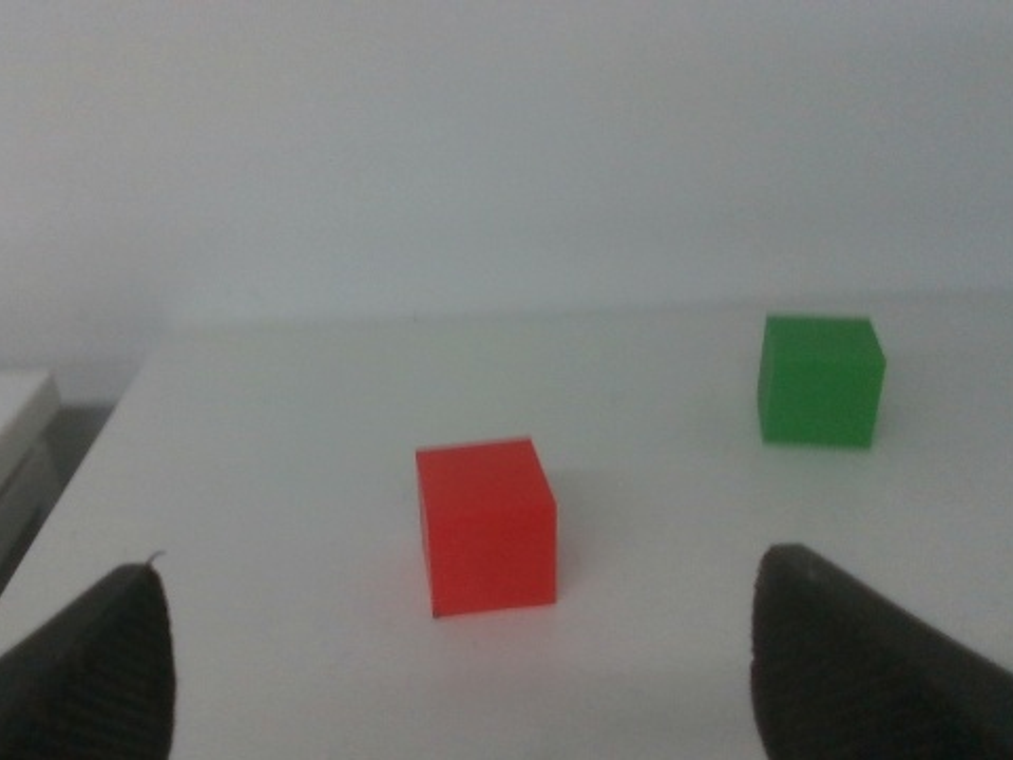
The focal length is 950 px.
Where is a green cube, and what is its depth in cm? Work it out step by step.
Position in the image: (822, 381)
Opposite edges: (818, 447), (824, 316)
Span in the image = sqrt((824 - 818)^2 + (447 - 316)^2) = 131 px
True span ≈ 6.7 cm
Depth = focal length * true span / span in the image = 950 * 6.7 / 131 = 48.6 cm
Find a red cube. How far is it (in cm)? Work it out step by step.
Position in the image: (486, 524)
Opposite edges: (481, 444), (499, 611)
Span in the image = sqrt((499 - 481)^2 + (611 - 444)^2) = 168 px
True span ≈ 6.9 cm
Depth = focal length * true span / span in the image = 950 * 6.9 / 168 = 39.0 cm
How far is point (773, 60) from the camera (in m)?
0.572
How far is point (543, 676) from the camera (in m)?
0.354
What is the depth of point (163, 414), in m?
0.554
